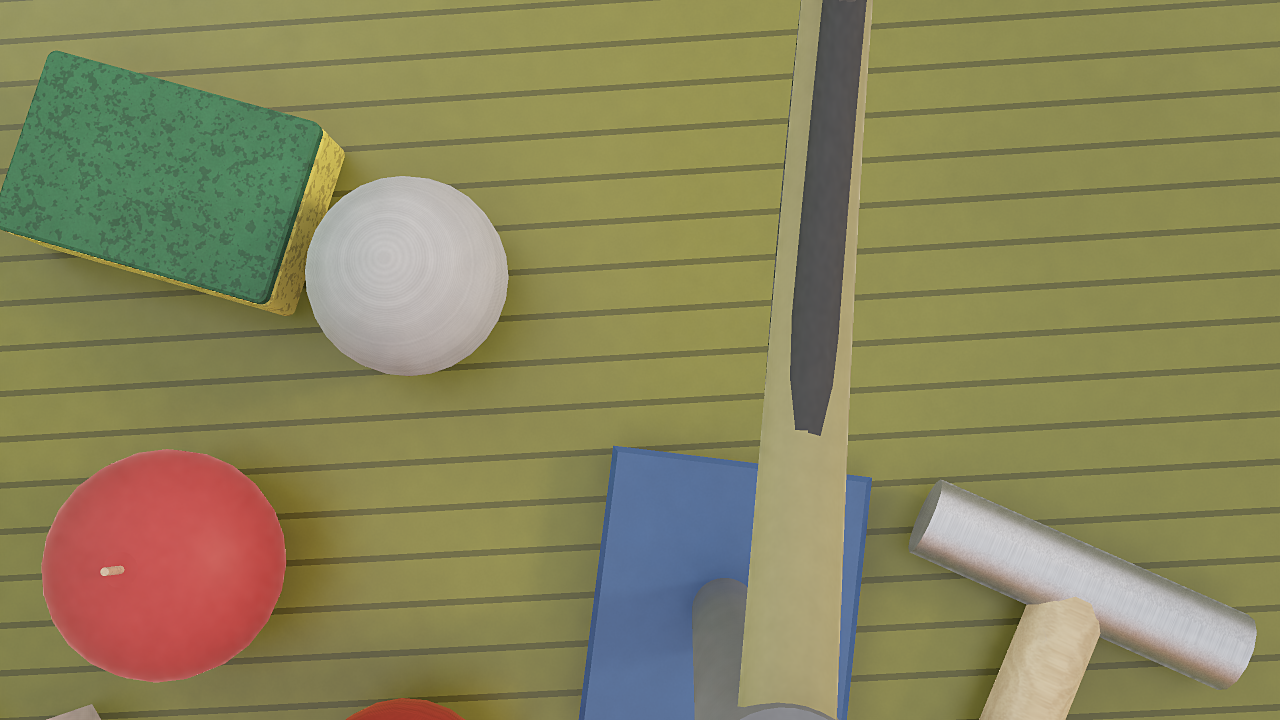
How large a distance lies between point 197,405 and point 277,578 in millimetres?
81

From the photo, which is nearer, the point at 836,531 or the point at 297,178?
the point at 836,531

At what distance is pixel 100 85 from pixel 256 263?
84mm

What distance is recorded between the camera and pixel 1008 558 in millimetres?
411

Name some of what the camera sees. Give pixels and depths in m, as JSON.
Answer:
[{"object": "sponge", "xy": [170, 182], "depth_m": 0.428}, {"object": "hammer", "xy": [1073, 605], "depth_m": 0.410}]

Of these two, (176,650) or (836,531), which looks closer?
(836,531)

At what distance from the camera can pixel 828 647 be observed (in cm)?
17.0

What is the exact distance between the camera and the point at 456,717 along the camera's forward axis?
0.409 metres

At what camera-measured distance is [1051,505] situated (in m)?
0.438

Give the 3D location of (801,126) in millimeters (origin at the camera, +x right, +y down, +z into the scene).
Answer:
(28, -41, 220)

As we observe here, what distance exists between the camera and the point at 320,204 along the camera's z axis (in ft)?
1.474

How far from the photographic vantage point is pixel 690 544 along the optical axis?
42.7cm

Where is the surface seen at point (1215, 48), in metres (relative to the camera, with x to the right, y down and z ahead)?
(0.208, -0.112, 0.454)

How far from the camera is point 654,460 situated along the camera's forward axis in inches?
16.95

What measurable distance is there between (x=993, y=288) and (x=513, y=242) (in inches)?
6.80

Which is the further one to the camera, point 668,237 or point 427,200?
point 668,237

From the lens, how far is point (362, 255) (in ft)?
1.279

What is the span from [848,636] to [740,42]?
21.5 cm
